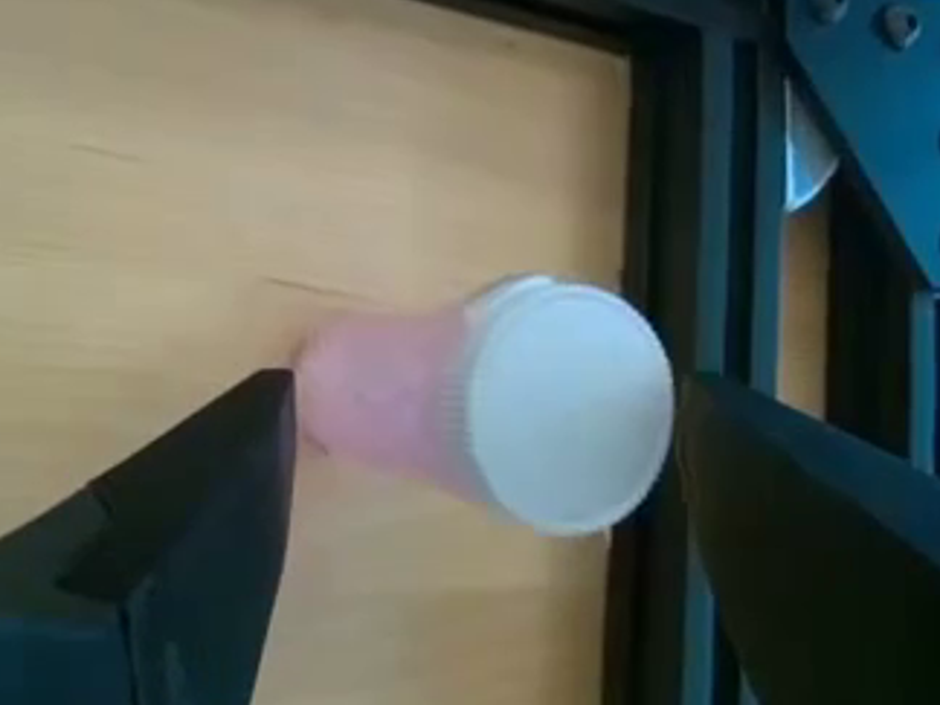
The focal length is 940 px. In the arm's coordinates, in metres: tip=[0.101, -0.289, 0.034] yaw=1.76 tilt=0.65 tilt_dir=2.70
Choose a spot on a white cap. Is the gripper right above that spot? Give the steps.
White cap: pixel (488, 398)
Going straight down, the gripper lands at: (480, 439)
Offset right in the picture: about -0.005 m
Offset up in the picture: about 0.004 m
Picture right, in the arm's axes = (cos(yaw), sin(yaw)) = (cos(1.76), sin(1.76)) = (-0.188, 0.982)
Picture up, in the arm's axes = (-sin(yaw), cos(yaw)) = (-0.982, -0.188)
Move = offset right * picture right + offset up * picture up = -0.005 * (-0.188, 0.982) + 0.004 * (-0.982, -0.188) = (-0.003, -0.006) m
Target = tip + move = (0.101, -0.289) + (-0.003, -0.006) = (0.098, -0.295) m
Distance to move = sqrt((-0.003)^2 + (-0.006)^2) = 0.007 m
Lined up (within 0.02 m)? 0.007 < 0.02, so yes
